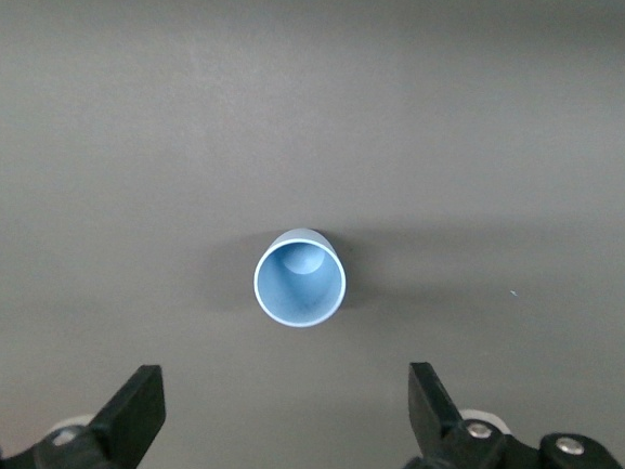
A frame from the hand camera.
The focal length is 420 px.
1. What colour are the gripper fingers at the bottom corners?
The gripper fingers are black.
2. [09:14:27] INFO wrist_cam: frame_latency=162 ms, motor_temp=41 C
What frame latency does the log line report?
162 ms
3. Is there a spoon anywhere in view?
No, there's no spoon.
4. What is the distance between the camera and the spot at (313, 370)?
About 48.8 cm.
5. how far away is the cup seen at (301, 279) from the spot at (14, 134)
About 33.4 cm.
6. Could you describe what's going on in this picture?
A light blue cup sits on a plain grey surface, with its open end facing the camera. Two black gripper fingers reach in from the bottom corners, and soft shadows spread out on either side of the cup.
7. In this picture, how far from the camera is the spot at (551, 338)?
About 48.2 cm.
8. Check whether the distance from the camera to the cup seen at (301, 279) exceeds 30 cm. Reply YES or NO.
YES.
